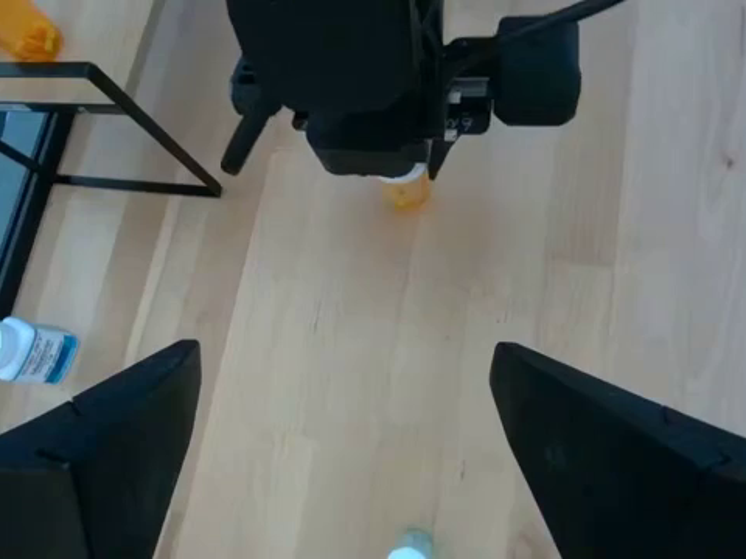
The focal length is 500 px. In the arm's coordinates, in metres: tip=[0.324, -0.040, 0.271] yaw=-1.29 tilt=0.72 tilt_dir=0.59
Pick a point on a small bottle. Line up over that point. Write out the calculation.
Small bottle: at (17, 350)
Spot straight below the gripper: (415, 431)
Error right in the picture ≈ -0.312 m
Error up in the picture ≈ 0.067 m
Picture right, in the arm's axes = (cos(yaw), sin(yaw)) = (cos(-1.29), sin(-1.29)) = (0.277, -0.961)
Picture up, in the arm's axes = (-sin(yaw), cos(yaw)) = (0.961, 0.277)
Move = error right × picture right + error up × picture up = -0.312 × (0.277, -0.961) + 0.067 × (0.961, 0.277) = (-0.022, 0.318) m
Goal = tip + move = (0.324, -0.040) + (-0.022, 0.318) = (0.302, 0.278) m
Distance to move = √((-0.022)² + 0.318²) = 0.319 m
Lined up to begin with (within 0.02 m)? 0.319 ≥ 0.02, so no
